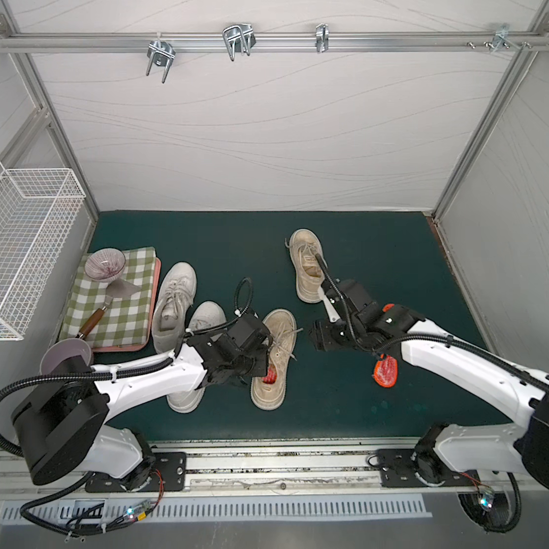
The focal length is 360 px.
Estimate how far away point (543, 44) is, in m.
0.80
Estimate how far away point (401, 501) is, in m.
0.72
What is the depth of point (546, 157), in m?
0.83
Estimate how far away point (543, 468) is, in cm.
44.0
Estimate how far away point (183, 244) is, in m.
1.13
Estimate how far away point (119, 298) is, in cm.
101.4
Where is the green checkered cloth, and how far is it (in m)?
(127, 320), 0.975 m
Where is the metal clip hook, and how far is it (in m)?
(322, 40), 0.794 m
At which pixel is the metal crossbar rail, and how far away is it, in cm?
(1, 42), 78.4 cm
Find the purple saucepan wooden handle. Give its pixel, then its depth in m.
(55, 357), 0.868 m
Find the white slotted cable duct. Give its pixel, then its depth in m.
(133, 511), 0.698 m
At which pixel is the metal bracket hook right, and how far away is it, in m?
(501, 40), 0.775 m
